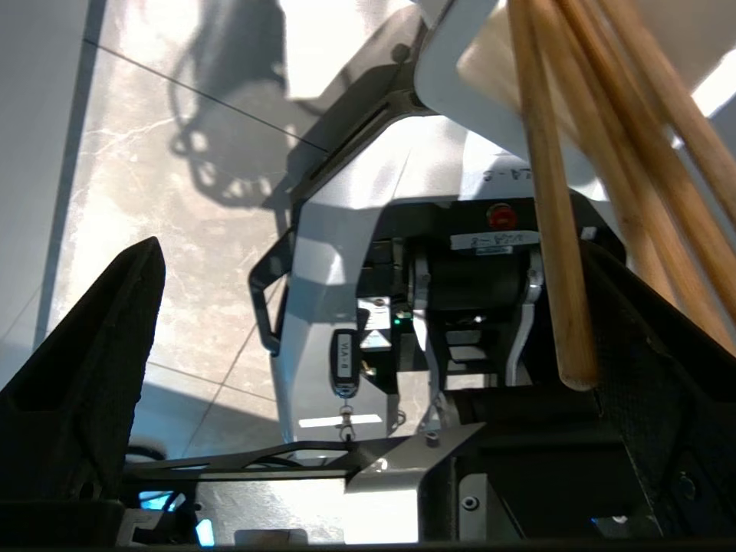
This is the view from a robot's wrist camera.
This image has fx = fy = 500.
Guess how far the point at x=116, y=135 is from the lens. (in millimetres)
706
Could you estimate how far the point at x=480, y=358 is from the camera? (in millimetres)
733
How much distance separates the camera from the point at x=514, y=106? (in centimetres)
14.0
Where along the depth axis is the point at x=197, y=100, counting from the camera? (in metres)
0.688
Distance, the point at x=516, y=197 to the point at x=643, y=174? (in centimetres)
40.6
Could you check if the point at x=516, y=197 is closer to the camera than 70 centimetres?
yep
